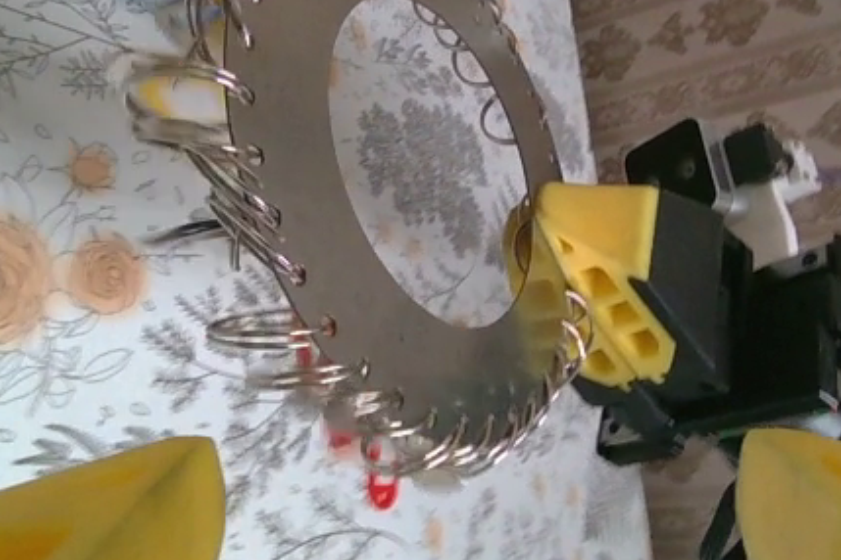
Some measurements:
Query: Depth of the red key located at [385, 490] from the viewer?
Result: 0.376 meters
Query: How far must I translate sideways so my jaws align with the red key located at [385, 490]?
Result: left: 0.043 meters
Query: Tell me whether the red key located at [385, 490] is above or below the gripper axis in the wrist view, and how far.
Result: down: 0.227 meters
